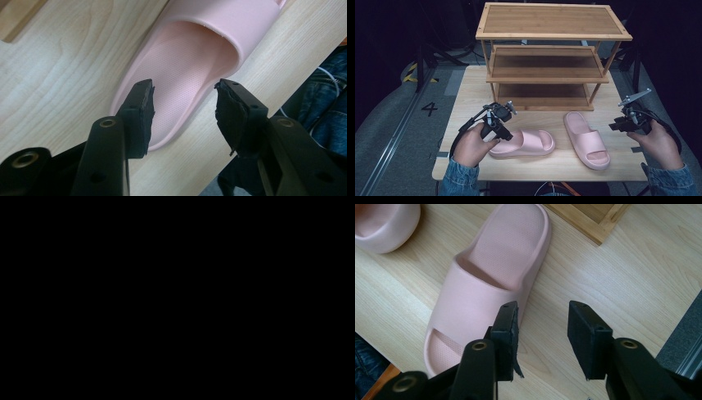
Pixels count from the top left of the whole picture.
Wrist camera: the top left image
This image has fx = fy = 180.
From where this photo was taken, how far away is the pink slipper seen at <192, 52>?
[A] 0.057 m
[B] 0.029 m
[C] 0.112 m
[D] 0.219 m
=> D
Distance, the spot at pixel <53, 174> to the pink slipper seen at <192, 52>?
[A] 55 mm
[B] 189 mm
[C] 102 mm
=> B
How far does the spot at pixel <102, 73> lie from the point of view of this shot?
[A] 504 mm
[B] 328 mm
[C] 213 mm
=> C
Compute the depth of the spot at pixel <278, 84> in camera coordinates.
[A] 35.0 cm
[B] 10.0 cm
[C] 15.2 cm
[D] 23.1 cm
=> D
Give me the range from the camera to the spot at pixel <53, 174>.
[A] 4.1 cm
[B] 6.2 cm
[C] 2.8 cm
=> B
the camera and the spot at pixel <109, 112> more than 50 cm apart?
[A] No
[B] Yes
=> A
